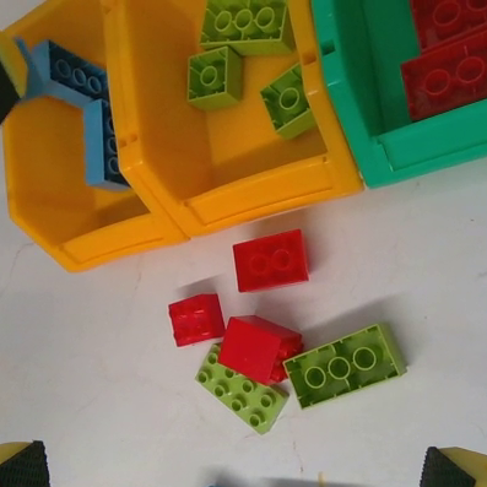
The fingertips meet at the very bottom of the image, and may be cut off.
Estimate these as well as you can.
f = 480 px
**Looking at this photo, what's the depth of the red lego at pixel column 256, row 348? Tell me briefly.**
11.7 in, roughly.

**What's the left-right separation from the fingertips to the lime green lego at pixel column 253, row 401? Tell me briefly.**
It's 0.5 in right.

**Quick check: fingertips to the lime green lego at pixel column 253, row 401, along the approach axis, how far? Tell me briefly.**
That'd be 7.3 in.

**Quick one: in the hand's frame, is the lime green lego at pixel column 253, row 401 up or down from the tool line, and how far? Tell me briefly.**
It's 5.4 in down in the gripper's frame.

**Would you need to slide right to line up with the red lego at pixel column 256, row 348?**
Yes.

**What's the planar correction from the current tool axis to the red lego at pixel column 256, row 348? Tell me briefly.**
You'd move 0.6 in right and 3.6 in down.

